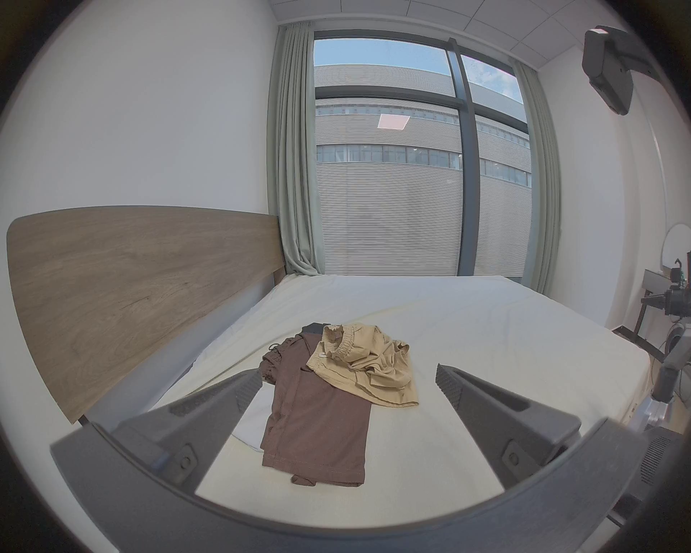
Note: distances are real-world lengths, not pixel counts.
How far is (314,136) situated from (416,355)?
1.513 m

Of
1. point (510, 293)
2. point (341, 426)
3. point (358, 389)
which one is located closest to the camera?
point (341, 426)

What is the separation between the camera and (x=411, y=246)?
158.0 centimetres

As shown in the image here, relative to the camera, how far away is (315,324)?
0.651 metres

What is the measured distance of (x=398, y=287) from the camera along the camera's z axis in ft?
3.827

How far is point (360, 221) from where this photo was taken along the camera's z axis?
1.517 m

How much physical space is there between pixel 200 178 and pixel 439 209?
169.4 centimetres

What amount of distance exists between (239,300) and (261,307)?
0.117 m

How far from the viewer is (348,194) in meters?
1.457

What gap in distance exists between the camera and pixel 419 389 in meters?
0.417

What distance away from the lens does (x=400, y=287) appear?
1182mm

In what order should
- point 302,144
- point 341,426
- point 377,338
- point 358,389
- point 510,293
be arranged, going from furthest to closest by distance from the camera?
point 302,144 → point 510,293 → point 377,338 → point 358,389 → point 341,426

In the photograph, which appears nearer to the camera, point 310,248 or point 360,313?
point 360,313

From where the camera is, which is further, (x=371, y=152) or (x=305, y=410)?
(x=371, y=152)

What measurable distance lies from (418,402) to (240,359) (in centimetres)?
51.6

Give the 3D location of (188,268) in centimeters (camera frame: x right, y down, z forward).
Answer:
(-52.6, -3.0, 51.4)

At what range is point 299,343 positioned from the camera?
529 millimetres

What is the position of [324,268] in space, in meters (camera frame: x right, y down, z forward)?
(-0.167, -0.067, 1.529)

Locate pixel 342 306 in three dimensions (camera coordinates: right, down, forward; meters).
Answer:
(-0.015, 0.144, 0.899)

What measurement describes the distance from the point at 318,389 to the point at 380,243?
4.440 ft

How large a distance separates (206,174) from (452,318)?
1246 mm

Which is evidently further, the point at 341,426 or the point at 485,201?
the point at 485,201

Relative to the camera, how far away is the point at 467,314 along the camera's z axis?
2.585ft
